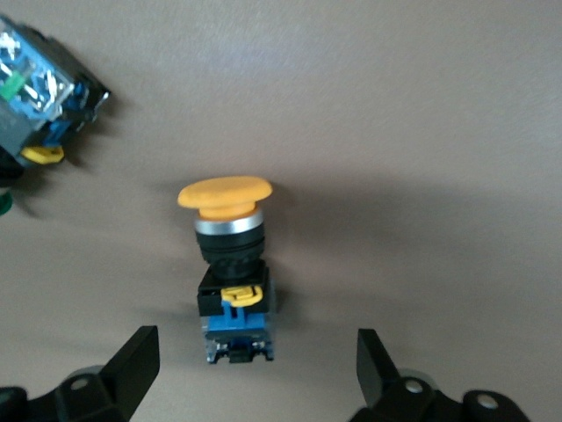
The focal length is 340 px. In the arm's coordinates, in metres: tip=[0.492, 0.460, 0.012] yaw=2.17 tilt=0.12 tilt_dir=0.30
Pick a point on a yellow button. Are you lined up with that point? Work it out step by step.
Yellow button: at (221, 198)
Going straight down, the gripper lands at: (260, 336)
Gap right in the picture ≈ -0.013 m
Gap up in the picture ≈ 0.069 m
Picture right, in the arm's axes = (cos(yaw), sin(yaw)) = (cos(2.17), sin(2.17)) = (-0.564, 0.826)
Picture up, in the arm's axes = (-sin(yaw), cos(yaw)) = (-0.826, -0.564)
Move = gap right × picture right + gap up × picture up = -0.013 × (-0.564, 0.826) + 0.069 × (-0.826, -0.564) = (-0.050, -0.050) m
New position = tip + move = (0.492, 0.460) + (-0.050, -0.050) = (0.442, 0.410) m
Distance to move = √((-0.050)² + (-0.050)²) = 0.071 m
Lined up (within 0.02 m)? 0.071 ≥ 0.02, so no
